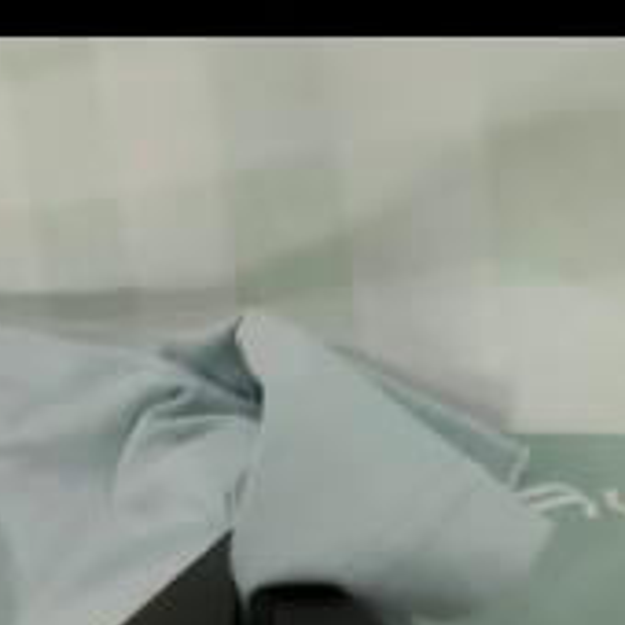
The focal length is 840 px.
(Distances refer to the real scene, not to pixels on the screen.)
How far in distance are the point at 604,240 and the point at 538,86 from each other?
41 mm

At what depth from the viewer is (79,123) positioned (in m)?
0.281

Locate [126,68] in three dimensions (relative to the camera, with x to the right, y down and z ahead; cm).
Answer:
(-5.8, -7.6, 26.8)

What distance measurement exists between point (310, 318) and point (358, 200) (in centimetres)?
3.9

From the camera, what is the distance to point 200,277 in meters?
0.273

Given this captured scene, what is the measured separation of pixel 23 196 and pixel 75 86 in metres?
0.046

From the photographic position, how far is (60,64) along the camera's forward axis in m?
0.279

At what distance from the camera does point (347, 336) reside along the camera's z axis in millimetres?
254

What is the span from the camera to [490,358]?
0.236 m

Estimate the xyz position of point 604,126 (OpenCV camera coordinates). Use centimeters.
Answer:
(6.9, -4.4, 21.2)

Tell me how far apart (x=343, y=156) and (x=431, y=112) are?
0.027m

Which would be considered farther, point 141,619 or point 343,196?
point 343,196

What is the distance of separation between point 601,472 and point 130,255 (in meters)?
0.161

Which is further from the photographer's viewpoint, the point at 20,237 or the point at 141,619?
the point at 20,237

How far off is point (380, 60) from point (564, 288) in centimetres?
7.6

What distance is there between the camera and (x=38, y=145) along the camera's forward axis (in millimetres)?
291

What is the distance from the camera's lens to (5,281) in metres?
0.313

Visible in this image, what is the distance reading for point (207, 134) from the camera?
0.260 m

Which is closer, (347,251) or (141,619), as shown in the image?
(141,619)

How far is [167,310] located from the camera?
0.283 m

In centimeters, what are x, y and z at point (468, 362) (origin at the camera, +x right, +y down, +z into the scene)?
(4.3, 1.4, 23.9)
